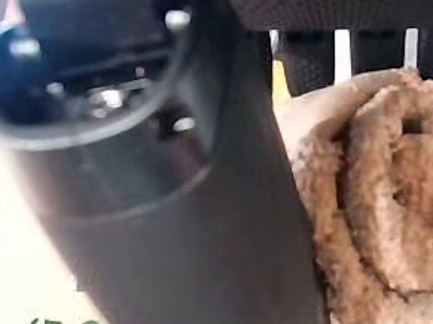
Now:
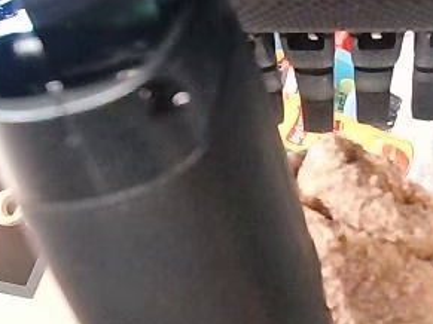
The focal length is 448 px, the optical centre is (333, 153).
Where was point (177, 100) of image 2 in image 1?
moved
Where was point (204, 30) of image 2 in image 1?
on the gripper
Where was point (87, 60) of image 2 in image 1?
on the gripper
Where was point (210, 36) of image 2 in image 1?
on the gripper
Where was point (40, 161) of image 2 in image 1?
on the gripper
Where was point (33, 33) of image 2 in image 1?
on the gripper
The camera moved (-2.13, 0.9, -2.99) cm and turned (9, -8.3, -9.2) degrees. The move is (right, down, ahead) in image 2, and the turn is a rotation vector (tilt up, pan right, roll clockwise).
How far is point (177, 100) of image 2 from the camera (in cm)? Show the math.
Match in image 1: it moved, so can't triangulate
Depth ≈ 6.2 cm
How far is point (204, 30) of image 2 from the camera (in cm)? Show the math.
Match in image 1: it moves with the camera, so can't triangulate
Depth ≈ 6.3 cm
